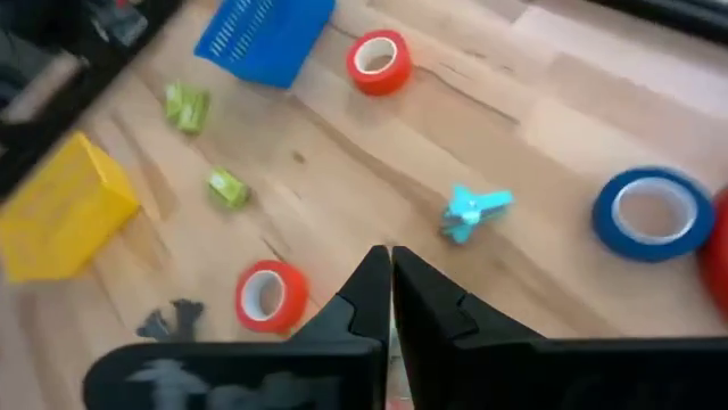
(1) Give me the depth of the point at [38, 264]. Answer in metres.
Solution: Roughly 0.402 m.
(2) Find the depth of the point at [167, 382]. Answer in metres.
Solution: Roughly 0.034 m.
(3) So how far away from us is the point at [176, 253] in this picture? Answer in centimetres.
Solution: Roughly 40.3 cm.
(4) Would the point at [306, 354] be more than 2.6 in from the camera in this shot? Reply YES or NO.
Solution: NO.
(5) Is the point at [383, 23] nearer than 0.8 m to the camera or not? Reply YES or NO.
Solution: YES.
